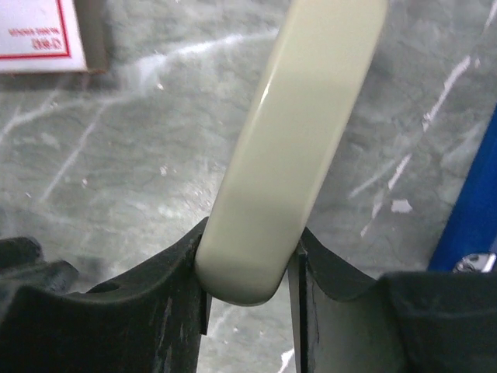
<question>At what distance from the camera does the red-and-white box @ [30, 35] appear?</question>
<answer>12.0 cm, roughly.</answer>
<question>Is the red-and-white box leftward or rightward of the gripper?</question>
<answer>Looks like left.</answer>
